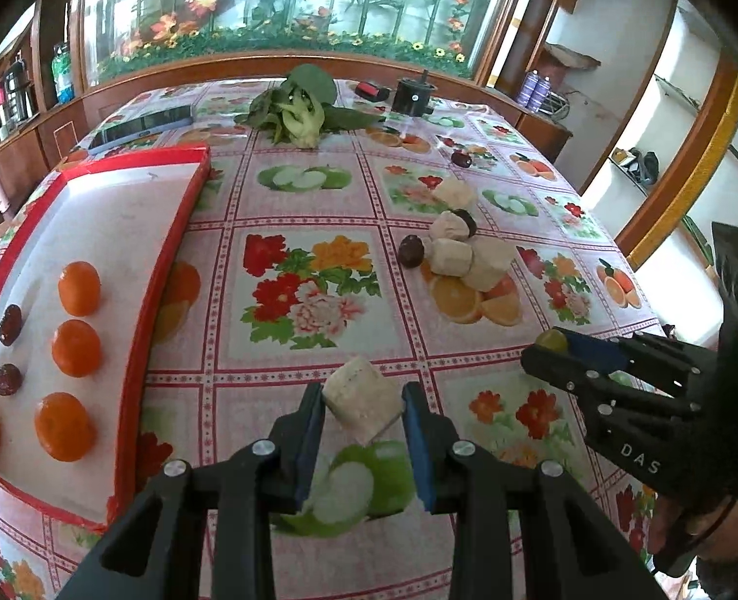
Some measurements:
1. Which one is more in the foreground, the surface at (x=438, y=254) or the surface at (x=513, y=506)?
The surface at (x=513, y=506).
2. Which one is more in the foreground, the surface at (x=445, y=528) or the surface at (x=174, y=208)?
The surface at (x=445, y=528).
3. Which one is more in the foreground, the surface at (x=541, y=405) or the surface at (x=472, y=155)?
The surface at (x=541, y=405).
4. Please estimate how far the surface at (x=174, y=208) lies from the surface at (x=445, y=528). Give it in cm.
28.9 centimetres.
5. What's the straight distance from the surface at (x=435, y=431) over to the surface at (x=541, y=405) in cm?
13.2 centimetres.
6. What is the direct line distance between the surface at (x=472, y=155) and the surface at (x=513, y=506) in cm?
43.3 centimetres.
